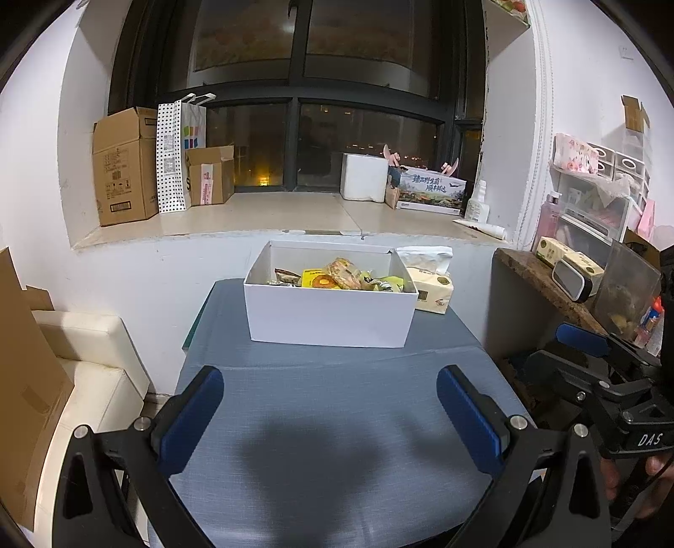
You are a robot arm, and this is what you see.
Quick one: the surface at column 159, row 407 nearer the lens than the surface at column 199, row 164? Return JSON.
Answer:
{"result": false}
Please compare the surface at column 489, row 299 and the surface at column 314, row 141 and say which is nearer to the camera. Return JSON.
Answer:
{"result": "surface at column 489, row 299"}
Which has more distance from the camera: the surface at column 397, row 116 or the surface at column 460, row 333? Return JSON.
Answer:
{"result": "surface at column 397, row 116"}
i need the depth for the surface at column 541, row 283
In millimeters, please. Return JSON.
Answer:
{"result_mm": 531}
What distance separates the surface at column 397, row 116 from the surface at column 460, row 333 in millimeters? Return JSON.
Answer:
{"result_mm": 984}
